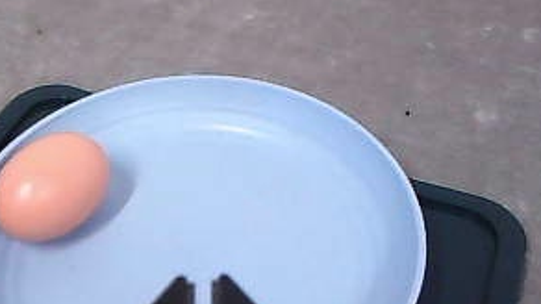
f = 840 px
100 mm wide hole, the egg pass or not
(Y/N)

Y

